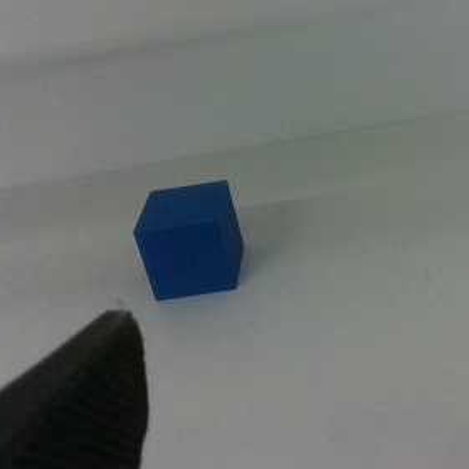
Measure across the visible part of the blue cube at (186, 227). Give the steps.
Physical span ≈ 6.7 cm
Opposite edges: (180, 187), (196, 293)
Span in pixels = √((196 − 180)² + (293 − 187)²) = 107 px
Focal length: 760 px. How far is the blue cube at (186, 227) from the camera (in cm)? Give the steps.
Depth = focal length × physical span / span in pixels = 760 × 6.7 / 107 = 47.6 cm
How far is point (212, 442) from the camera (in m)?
0.359
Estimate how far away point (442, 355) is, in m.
0.393
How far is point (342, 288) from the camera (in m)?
0.455
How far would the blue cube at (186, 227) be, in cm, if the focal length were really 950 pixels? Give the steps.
Depth = focal length × physical span / span in pixels = 950 × 6.7 / 107 = 59.5 cm
